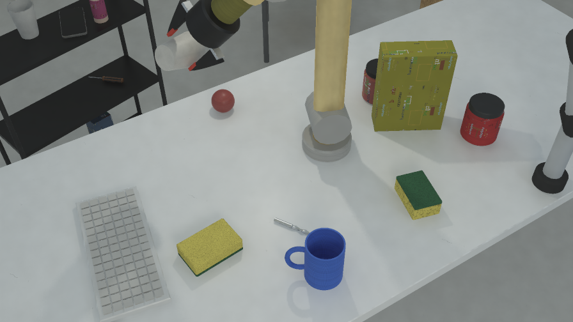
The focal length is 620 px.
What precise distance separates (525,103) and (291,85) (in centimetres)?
58.2

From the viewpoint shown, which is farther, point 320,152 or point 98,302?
point 320,152

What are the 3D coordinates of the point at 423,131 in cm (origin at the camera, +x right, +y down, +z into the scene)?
(32.2, -7.0, 147.5)

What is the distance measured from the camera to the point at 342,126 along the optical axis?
134.3cm

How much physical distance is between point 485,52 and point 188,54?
894 millimetres

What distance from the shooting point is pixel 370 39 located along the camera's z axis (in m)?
1.737

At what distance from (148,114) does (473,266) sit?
1.418 metres

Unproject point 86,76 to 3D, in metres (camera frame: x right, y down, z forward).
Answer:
(-0.715, -0.300, 2.228)

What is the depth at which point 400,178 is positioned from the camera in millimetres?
1317

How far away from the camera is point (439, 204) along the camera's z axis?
127.3cm

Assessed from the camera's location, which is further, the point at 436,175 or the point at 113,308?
the point at 436,175

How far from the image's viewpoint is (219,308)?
1.145 m

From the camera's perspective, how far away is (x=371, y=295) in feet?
3.816

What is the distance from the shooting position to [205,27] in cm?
108.4

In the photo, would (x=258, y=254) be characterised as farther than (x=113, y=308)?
Yes

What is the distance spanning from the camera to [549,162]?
130.3 centimetres

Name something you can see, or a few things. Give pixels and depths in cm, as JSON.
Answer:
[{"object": "cup", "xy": [179, 52], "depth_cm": 116.2}, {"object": "mug", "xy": [323, 249], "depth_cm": 119.9}, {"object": "sponge", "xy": [417, 195], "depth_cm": 128.4}]

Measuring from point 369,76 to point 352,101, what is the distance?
0.090m
